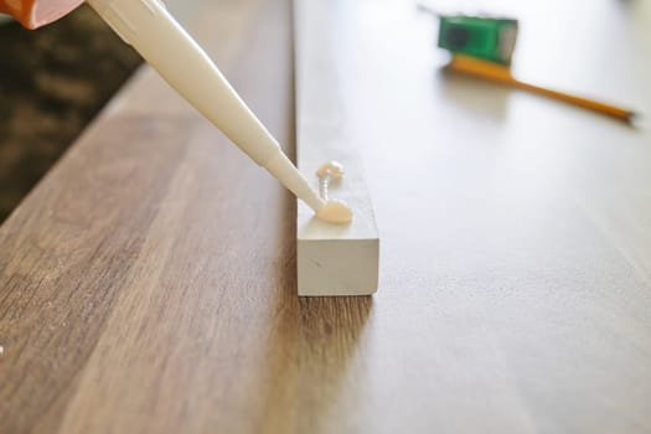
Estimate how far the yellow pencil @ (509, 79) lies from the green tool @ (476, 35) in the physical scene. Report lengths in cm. 4.7
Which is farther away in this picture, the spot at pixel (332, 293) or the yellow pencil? yellow pencil
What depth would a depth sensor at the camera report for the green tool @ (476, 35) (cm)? 76.3
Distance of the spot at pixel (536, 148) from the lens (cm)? 64.1
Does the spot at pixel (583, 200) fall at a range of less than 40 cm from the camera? No
